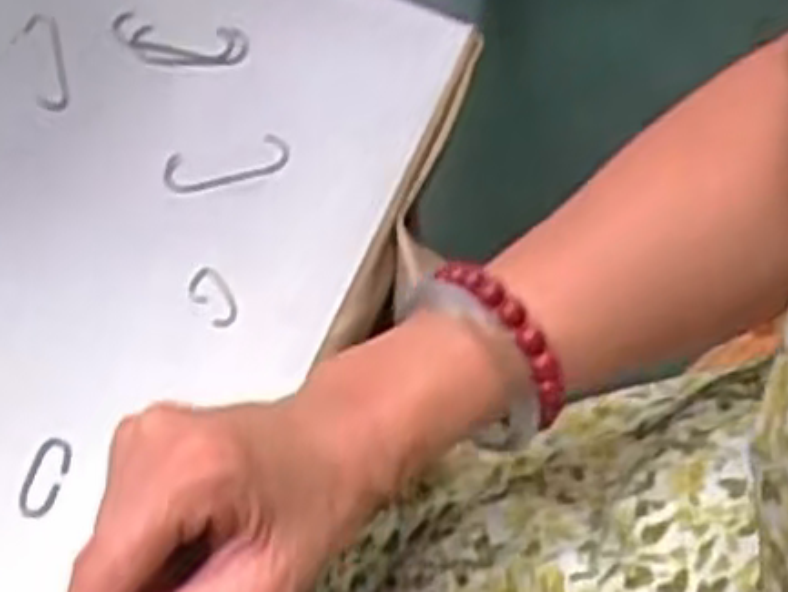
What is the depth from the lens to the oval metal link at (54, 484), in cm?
45.0
